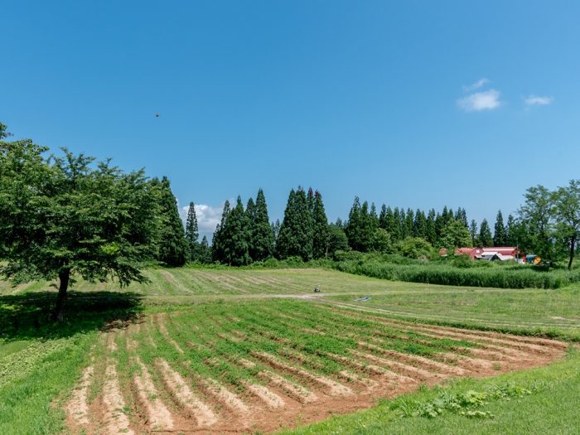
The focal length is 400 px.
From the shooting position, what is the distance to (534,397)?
29.4 feet

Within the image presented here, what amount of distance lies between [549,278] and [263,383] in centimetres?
4266

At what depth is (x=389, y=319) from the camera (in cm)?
2241

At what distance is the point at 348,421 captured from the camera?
9.08 metres

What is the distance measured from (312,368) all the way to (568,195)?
62670 millimetres

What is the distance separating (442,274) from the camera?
5244 cm

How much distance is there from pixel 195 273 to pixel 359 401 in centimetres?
4671

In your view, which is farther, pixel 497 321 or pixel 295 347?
pixel 497 321

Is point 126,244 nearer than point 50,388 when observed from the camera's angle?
No

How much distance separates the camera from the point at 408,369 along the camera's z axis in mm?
13445

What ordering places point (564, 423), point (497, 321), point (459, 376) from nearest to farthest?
point (564, 423)
point (459, 376)
point (497, 321)

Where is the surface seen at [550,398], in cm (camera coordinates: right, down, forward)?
(564, 393, 860)

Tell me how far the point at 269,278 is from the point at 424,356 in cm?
3824

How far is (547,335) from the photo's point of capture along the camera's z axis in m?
16.6

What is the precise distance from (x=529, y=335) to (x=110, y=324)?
2291 centimetres

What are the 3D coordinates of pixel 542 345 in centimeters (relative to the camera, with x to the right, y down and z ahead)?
(991, 504, 1559)

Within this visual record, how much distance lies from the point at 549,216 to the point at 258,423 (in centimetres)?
6559

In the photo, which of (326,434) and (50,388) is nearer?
(326,434)

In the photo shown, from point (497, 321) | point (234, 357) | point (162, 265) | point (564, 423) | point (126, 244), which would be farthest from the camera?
point (162, 265)

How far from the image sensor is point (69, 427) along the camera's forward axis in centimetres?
1029

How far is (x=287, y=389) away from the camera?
40.2 feet

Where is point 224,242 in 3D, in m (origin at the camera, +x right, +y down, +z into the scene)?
(-12.95, 4.89, 78.06)

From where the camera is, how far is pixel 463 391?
10.0 metres
